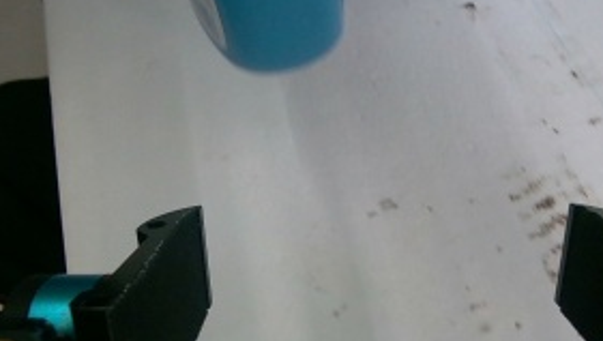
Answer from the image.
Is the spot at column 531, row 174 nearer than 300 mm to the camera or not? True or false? True.
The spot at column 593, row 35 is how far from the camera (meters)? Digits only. 0.271
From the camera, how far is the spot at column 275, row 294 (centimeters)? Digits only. 21.9
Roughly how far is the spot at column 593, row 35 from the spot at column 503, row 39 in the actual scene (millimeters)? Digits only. 54
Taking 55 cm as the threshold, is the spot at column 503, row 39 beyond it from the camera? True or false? False.
